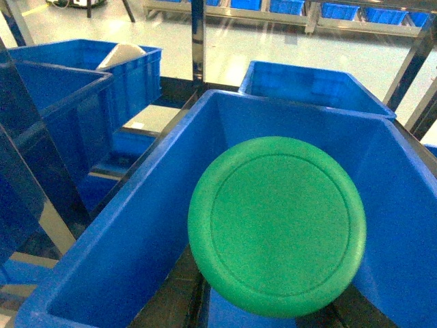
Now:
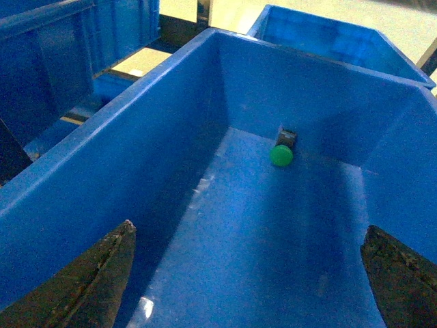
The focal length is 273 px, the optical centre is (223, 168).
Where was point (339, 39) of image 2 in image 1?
[317, 83]
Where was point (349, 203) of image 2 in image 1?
hidden
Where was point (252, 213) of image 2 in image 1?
hidden
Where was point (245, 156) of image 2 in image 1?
hidden
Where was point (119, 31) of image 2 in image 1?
[130, 96]
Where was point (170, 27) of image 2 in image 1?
[170, 86]
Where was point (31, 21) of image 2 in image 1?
[74, 102]
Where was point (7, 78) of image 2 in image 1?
[56, 146]
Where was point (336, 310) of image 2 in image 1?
hidden
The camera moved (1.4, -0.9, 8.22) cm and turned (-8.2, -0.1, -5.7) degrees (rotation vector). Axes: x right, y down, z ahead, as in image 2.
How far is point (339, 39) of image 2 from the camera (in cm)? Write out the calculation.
In image 1: (317, 83)
Lens distortion: small
Without the rotation = (317, 83) rotated by (8.2, 0.1, 5.7) degrees = (333, 48)
Disparity in y = 48 - 39 = 9 px, too small to triangulate
Depth ~ 78.6 cm
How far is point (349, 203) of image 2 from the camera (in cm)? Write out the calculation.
In image 1: hidden, so can't triangulate
Depth ~ 44.0 cm
